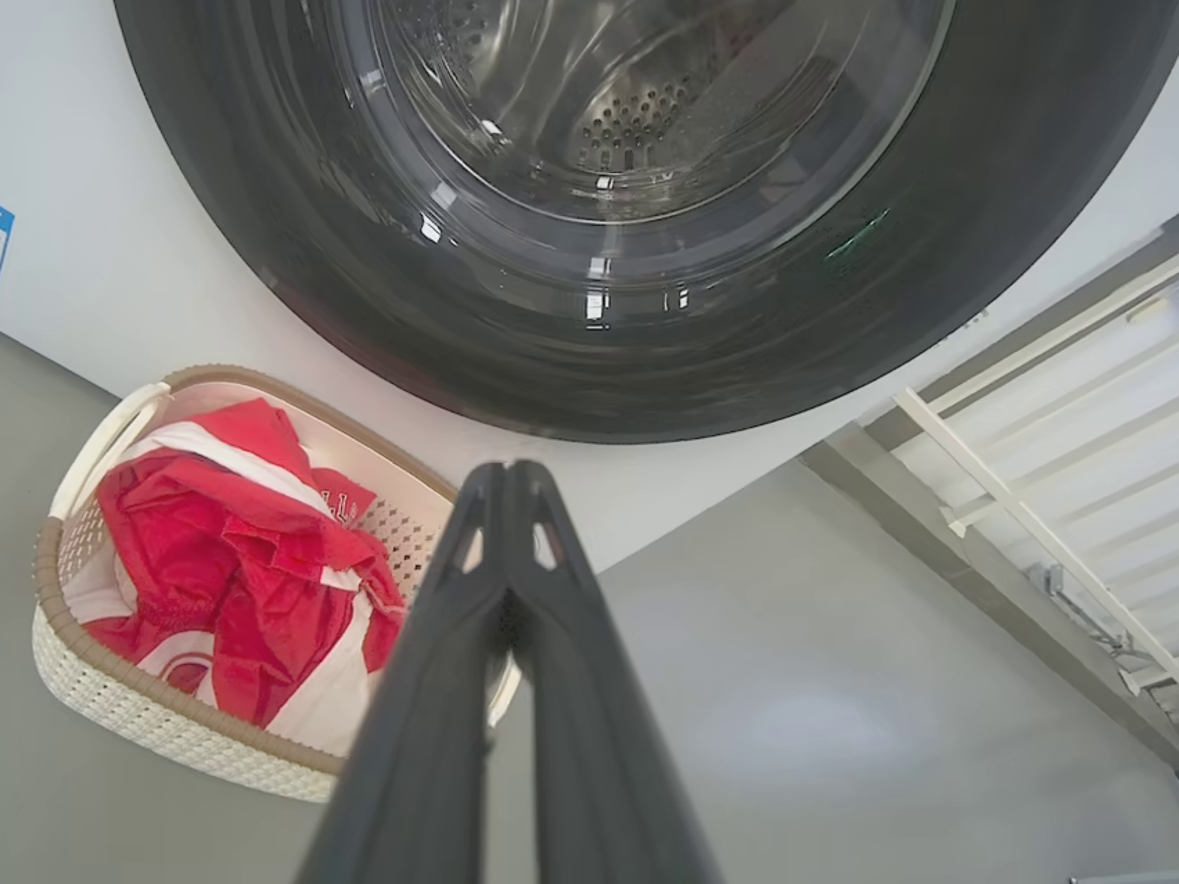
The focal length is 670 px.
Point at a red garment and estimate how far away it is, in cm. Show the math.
Position in the image: (226, 549)
Edges: (121, 464), (329, 650)
Apparent span = sqrt((329 - 121)**2 + (650 - 464)**2) = 279 px
Physical span ~ 18.4 cm
Distance from the camera = focal length * physical span / apparent span = 670 * 18.4 / 279 = 44.2 cm
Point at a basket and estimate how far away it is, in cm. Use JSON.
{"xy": [103, 687], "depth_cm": 35.5}
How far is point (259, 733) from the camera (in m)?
0.350
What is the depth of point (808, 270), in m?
0.386
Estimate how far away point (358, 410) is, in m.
0.524
